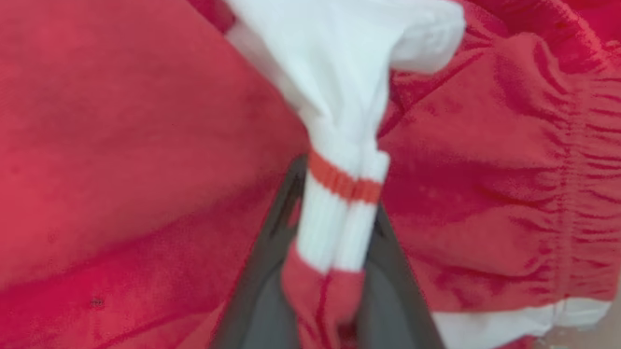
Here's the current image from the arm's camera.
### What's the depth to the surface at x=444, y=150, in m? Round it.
0.12

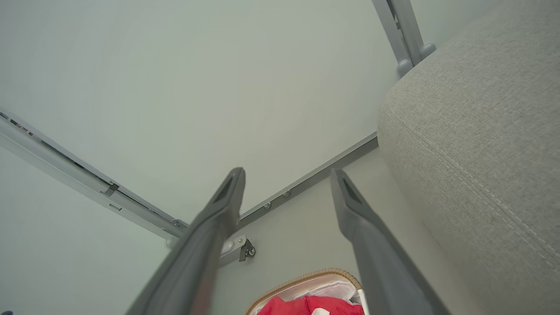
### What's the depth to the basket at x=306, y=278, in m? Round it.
0.44

